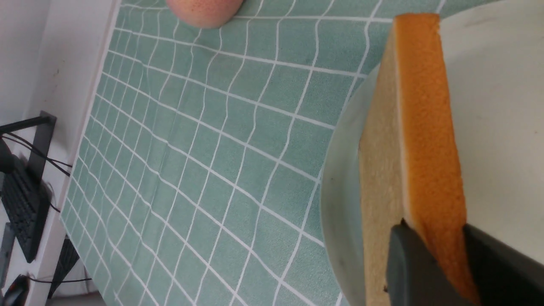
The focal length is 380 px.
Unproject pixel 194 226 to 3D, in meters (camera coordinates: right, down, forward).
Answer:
(-0.090, 0.070, 0.405)

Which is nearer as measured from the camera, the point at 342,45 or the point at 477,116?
the point at 477,116

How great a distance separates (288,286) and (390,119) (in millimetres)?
203

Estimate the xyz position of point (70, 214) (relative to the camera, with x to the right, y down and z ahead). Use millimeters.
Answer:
(-398, 104, 734)

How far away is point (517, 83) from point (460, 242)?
0.134m

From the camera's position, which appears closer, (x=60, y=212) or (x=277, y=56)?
(x=277, y=56)

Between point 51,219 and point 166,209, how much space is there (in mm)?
484

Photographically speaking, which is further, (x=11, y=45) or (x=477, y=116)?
(x=11, y=45)

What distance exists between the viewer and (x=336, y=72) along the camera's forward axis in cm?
28.9

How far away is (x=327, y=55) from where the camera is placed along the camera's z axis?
29.9 cm

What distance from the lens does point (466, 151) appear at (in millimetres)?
204

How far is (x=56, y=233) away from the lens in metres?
0.796

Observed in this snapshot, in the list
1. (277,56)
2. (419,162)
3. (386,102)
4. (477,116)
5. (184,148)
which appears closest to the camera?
(419,162)

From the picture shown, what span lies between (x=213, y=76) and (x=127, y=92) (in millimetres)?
251

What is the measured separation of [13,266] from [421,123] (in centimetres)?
104.3

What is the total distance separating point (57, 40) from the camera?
1.048 metres

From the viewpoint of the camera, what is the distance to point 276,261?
305 millimetres

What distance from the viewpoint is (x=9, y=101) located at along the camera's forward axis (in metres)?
1.162

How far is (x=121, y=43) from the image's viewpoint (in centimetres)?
67.6

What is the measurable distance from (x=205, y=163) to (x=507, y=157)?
0.964ft

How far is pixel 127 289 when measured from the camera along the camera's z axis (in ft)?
1.626

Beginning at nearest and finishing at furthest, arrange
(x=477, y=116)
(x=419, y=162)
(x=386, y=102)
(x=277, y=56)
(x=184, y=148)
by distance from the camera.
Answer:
(x=419, y=162) → (x=386, y=102) → (x=477, y=116) → (x=277, y=56) → (x=184, y=148)

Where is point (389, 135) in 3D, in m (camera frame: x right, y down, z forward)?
(0.035, -0.008, 0.122)
